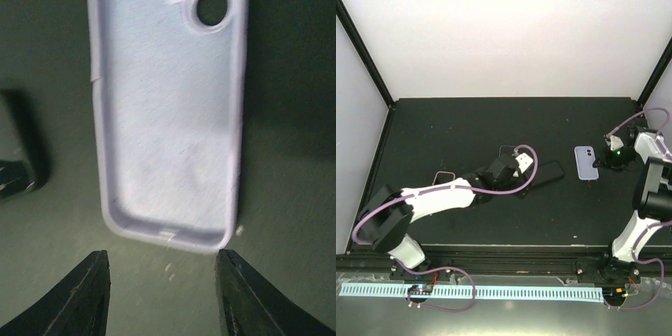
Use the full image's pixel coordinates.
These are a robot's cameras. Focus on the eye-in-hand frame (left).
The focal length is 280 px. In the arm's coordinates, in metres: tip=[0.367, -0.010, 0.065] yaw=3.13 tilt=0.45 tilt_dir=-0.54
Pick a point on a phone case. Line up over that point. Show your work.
Phone case: at (168, 118)
Where the gripper would land: (203, 208)
Gap right in the image ~ -0.020 m
Gap up in the image ~ 0.047 m
Image right, in the arm's axes = (cos(yaw), sin(yaw)) = (cos(3.13), sin(3.13)) = (-1.000, 0.012)
Image up, in the arm's axes = (-sin(yaw), cos(yaw)) = (-0.012, -1.000)
Move = gap right * image right + gap up * image up = -0.020 * (-1.000, 0.012) + 0.047 * (-0.012, -1.000) = (0.019, -0.047) m
New position = tip + move = (0.367, -0.010) + (0.019, -0.047) = (0.386, -0.057) m
Distance to move = sqrt(0.019**2 + (-0.047)**2) = 0.051 m
Lined up already (within 0.02 m)? 0.051 >= 0.02, so no
